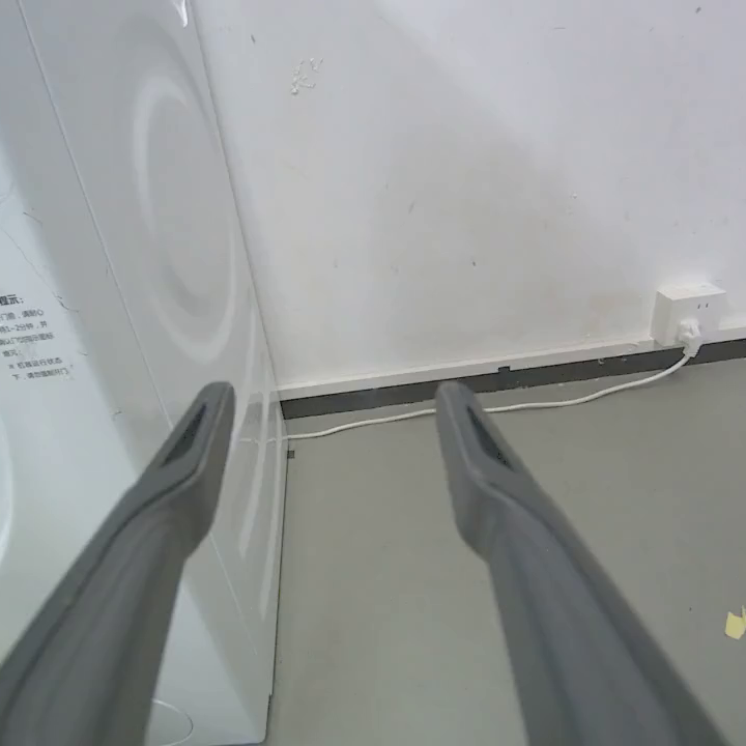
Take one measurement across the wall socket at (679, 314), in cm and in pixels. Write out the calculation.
Actual span ≈ 10.5 cm
Edges: (654, 314), (722, 314)
Span in the image = 722 - 654 = 68 px
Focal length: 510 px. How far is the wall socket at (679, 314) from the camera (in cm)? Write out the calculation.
Depth = focal length × actual span / span in the image = 510 × 10.5 / 68 = 78.8 cm
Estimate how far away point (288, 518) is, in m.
0.74
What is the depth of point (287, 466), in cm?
83.6
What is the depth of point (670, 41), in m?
0.65
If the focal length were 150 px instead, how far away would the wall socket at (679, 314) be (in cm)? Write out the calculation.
Depth = focal length × actual span / span in the image = 150 × 10.5 / 68 = 23.2 cm
